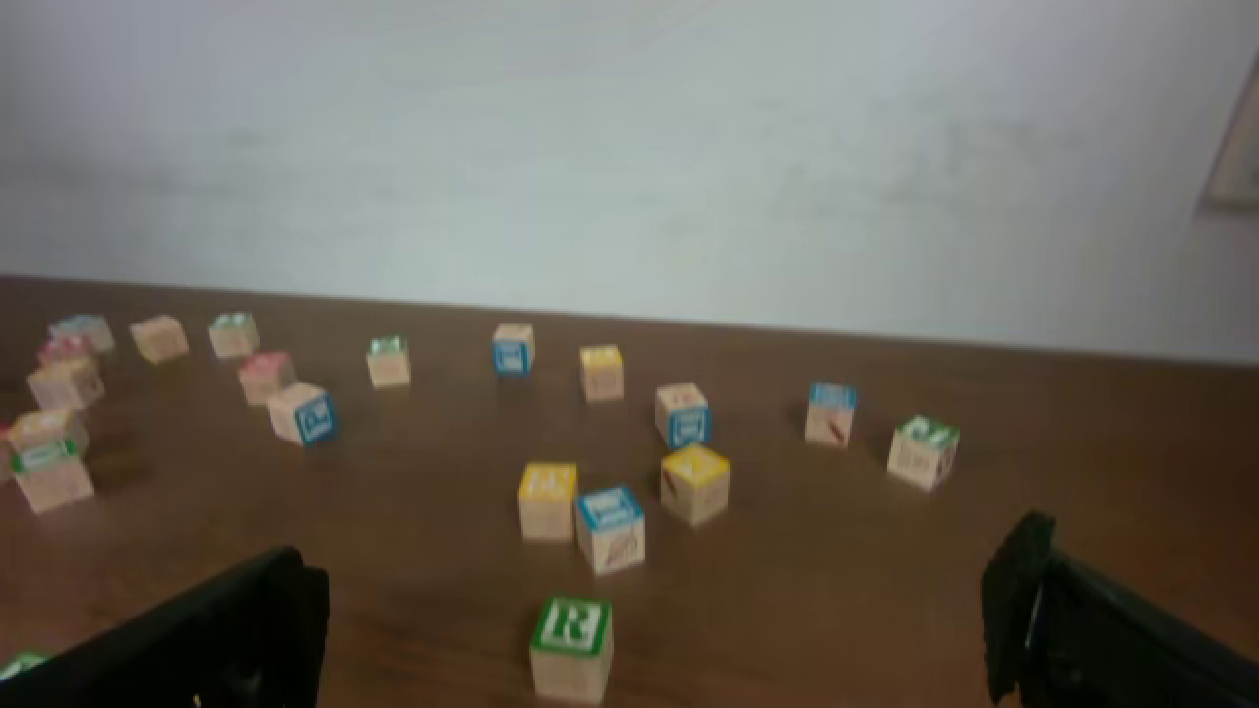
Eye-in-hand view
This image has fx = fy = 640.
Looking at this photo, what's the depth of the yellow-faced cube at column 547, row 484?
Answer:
14.4 inches
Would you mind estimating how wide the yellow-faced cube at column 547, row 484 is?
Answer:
1.1 inches
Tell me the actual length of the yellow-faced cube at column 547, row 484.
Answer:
1.8 inches
